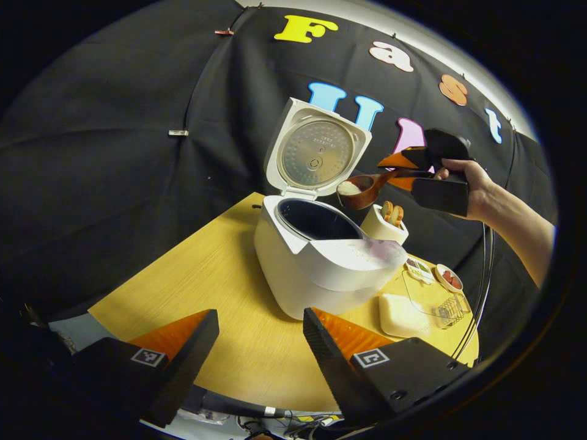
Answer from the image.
range to point (x=108, y=190):
44.8cm
depth to point (x=156, y=220):
75.8cm
depth of point (x=176, y=266):
34.2cm
point (x=373, y=142) distance to camera:
72.4cm
point (x=358, y=252) to point (x=153, y=340) dist:
27.3cm
